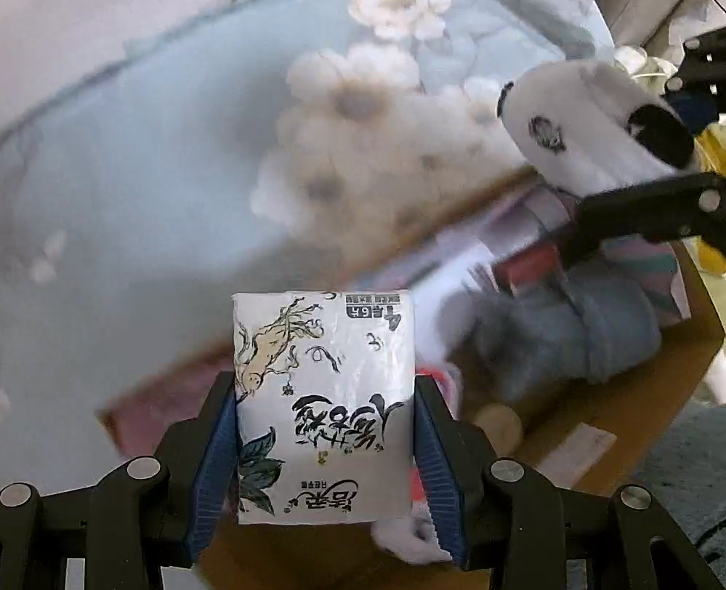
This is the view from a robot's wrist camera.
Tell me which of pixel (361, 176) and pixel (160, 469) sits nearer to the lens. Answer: Pixel (160, 469) is nearer.
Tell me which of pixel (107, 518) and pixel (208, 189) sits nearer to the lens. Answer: Pixel (107, 518) is nearer.
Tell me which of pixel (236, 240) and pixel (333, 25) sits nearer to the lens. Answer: Pixel (236, 240) is nearer.
